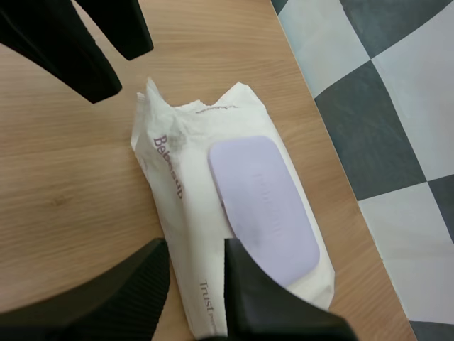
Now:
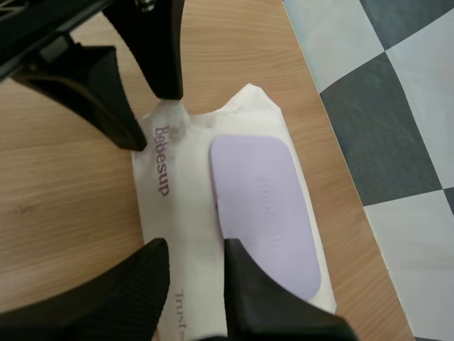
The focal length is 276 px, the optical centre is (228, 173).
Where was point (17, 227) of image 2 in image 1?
[54, 218]
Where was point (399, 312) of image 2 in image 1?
[393, 297]
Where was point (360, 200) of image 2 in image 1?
[354, 195]
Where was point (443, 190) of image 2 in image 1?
[427, 182]
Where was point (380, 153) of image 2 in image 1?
[370, 151]
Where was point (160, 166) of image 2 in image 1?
moved
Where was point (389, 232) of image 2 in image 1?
[381, 224]
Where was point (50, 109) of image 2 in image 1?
[78, 116]
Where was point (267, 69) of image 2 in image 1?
[265, 77]
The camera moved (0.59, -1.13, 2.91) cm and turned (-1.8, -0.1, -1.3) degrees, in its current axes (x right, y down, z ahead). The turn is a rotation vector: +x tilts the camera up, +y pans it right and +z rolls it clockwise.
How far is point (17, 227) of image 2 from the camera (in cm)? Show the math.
In image 1: (54, 218)
Lens distortion: small
Corrected for the turn = (54, 218) rotated by (1.8, 0.1, 1.3) degrees = (55, 205)
Disparity in x = 55 − 17 = 38 px
Pixels from centre = 55 − 228 = -173 px
Depth = (focal length × move right − pixels from centre × move ahead) / disparity = (276 × 0.59 − (-173) × 2.91) / 38 = (162.84 − (-503.43)) / 38 = 666.27 / 38 = 17.5 cm
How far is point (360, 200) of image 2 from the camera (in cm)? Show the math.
In image 1: (354, 195)
Lens distortion: small
Corrected for the turn = (354, 195) rotated by (1.8, 0.1, 1.3) degrees = (354, 189)
Disparity in y = 189 − 200 = -11 px
Pixels from centre = 189 − 173 = 16 px
Depth = (focal length × move down − pixels from centre × move ahead) / disparity = (276 × (-1.13) − 16 × 2.91) / (-11) = (-311.88 − 46.56) / (-11) = -358.44 / (-11) = 32.6 cm
